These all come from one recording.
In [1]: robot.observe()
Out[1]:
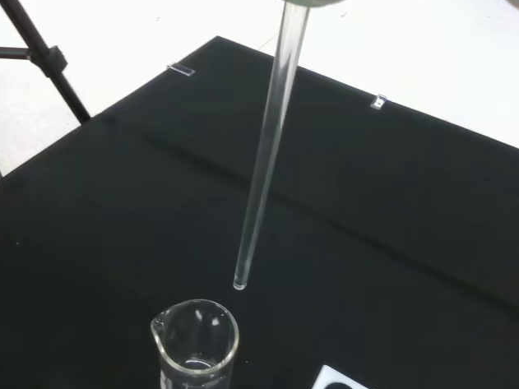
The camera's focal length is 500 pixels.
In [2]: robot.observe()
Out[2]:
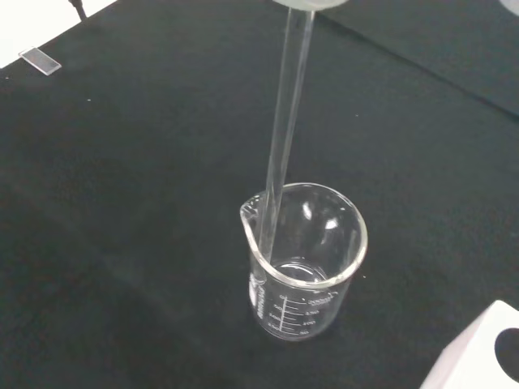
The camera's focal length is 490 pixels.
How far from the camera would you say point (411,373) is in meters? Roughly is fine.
Roughly 0.33 m.

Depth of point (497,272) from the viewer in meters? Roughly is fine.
Roughly 0.38 m.

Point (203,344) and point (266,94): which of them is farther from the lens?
Point (266,94).

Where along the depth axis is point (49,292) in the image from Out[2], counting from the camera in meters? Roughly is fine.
Roughly 0.36 m.

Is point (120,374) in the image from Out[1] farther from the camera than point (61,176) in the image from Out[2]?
Yes.

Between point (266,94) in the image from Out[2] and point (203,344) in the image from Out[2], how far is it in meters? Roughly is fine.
Roughly 0.25 m.

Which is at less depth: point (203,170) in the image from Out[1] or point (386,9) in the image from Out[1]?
Point (203,170) in the image from Out[1].

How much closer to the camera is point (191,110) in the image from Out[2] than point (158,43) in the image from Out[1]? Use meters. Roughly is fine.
1.56 m.

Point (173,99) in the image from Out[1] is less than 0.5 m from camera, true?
No.

